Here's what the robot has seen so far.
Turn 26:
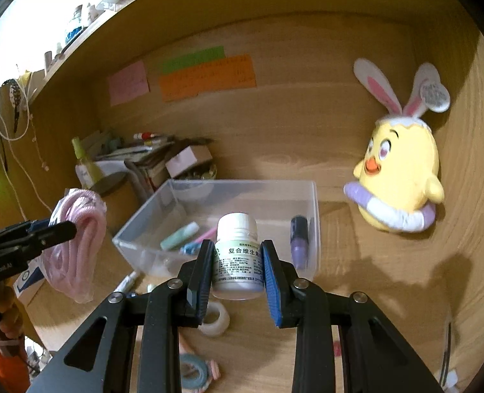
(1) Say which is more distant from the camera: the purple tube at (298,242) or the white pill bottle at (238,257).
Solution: the purple tube
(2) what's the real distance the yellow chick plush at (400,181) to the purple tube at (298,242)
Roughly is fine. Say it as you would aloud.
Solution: six inches
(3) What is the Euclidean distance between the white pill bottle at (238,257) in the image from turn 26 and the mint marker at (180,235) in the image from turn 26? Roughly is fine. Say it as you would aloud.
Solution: nine inches
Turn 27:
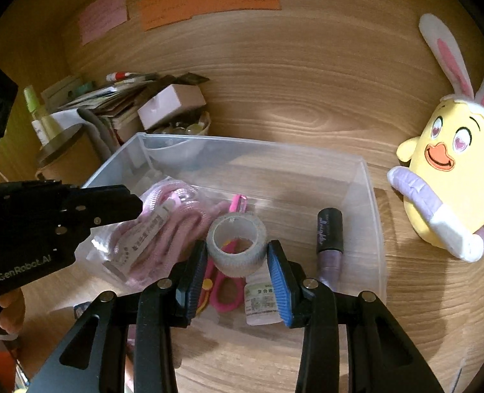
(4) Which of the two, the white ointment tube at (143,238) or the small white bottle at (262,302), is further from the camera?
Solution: the white ointment tube
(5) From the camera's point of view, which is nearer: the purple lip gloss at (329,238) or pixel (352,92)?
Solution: the purple lip gloss at (329,238)
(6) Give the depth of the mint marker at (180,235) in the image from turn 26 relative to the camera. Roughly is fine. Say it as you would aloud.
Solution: twelve inches
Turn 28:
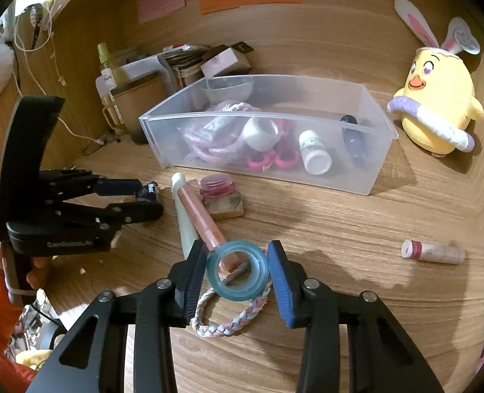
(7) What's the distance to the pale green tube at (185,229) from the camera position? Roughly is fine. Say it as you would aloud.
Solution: six inches
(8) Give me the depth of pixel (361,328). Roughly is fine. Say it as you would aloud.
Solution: two inches
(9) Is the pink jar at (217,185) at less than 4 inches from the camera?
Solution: no
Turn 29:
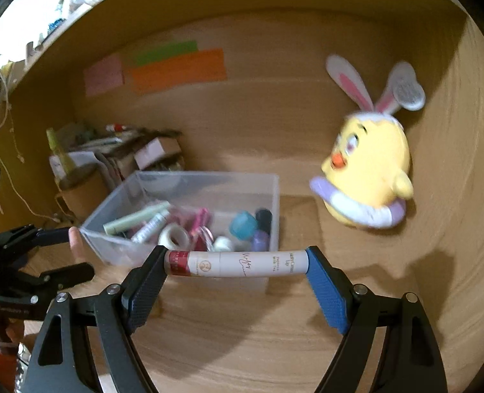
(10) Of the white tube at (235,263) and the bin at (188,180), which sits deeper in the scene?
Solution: the bin
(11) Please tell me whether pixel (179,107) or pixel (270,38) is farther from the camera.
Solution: pixel (179,107)
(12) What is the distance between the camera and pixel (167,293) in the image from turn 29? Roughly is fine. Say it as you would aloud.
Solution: nine inches
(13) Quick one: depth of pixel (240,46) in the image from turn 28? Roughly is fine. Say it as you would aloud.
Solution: twelve inches
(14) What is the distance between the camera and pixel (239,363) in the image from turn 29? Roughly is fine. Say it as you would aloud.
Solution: six inches
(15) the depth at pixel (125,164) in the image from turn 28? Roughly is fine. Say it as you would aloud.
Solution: eleven inches
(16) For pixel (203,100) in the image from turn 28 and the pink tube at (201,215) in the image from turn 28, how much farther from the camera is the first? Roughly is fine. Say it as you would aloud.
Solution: six inches
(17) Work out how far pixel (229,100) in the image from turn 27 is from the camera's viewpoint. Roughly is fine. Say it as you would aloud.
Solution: eleven inches
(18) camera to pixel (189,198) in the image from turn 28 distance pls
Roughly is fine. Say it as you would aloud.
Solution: seven inches
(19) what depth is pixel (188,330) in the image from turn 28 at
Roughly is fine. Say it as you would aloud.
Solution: four inches
